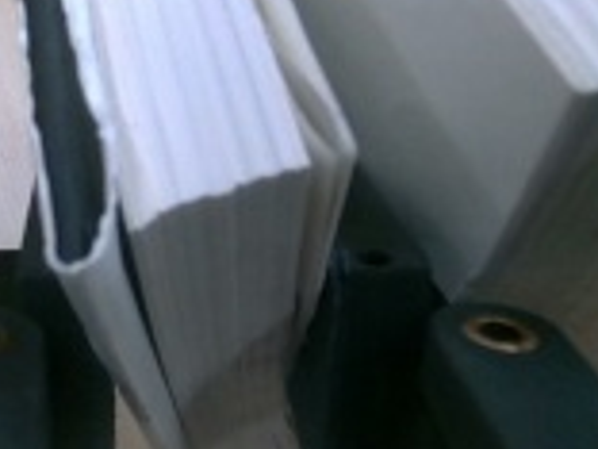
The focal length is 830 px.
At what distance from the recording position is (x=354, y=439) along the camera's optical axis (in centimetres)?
8.6

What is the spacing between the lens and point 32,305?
7.7 cm

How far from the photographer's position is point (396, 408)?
0.281ft

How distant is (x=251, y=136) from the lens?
0.071m

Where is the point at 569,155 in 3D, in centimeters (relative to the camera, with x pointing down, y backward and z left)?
(-0.6, -7.9, -2.3)

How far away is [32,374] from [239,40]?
35mm

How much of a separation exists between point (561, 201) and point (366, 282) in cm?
2.0

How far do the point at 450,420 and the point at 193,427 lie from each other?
0.030m

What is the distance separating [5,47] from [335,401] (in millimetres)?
243

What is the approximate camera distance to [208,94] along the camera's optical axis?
72mm

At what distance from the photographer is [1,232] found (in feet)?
0.820

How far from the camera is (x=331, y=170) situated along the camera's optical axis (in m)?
0.075

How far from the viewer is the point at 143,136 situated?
0.068 meters

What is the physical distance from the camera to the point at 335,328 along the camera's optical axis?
0.081 metres

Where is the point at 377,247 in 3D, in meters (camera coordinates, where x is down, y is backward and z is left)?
(0.002, -0.084, -0.007)

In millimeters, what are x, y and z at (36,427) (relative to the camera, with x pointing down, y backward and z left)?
(15, -60, 19)
